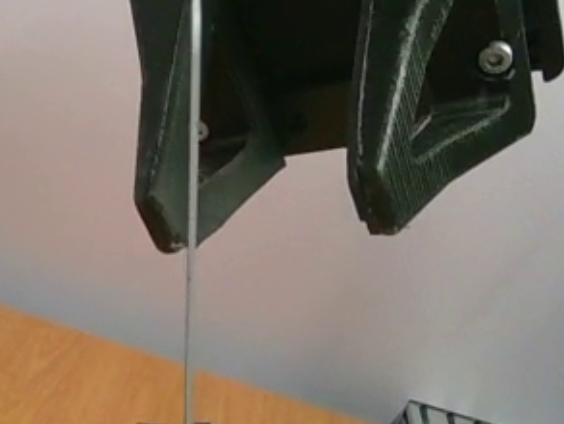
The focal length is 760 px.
Query: Find the distance between the spot at (351, 22) and the camera. No need to be exact.
Result: 19 cm
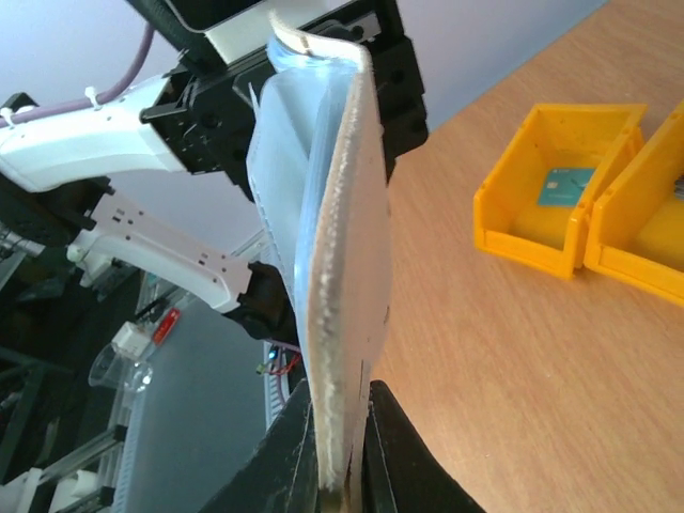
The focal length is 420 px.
Query: Find the distance between the spot at (118, 285) and the camera. No need to be exact.
Result: 352 cm
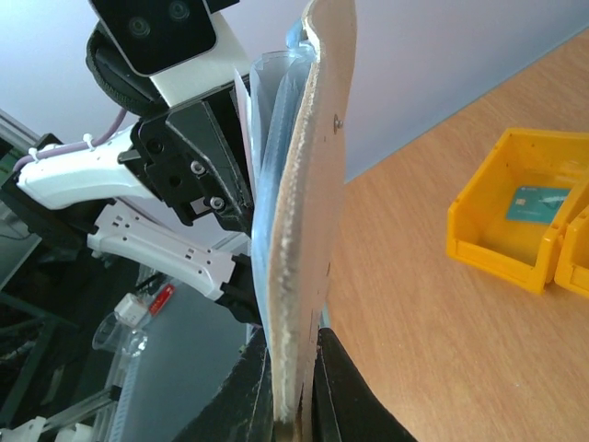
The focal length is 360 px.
Query: Find the distance between the spot at (521, 87) and the camera. No need to be exact.
Result: 60 cm
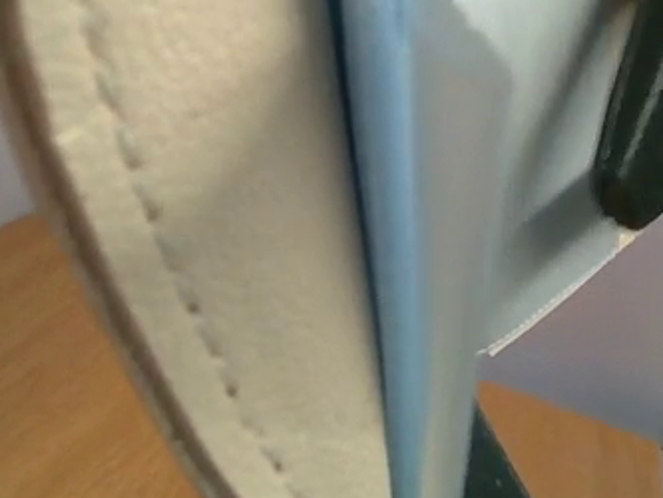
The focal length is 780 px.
Query: Find the distance between the spot at (164, 30) and the camera. No need to be exact.
Result: 5 cm
